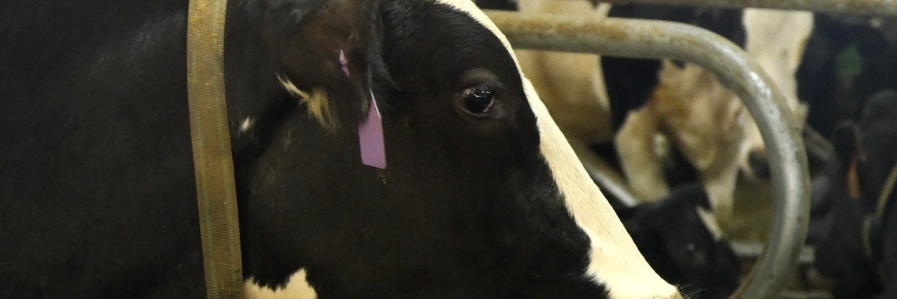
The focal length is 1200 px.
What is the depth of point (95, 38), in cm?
116.8
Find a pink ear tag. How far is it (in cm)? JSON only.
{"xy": [372, 138], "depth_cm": 113.0}
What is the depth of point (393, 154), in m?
1.143
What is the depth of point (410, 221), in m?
1.151
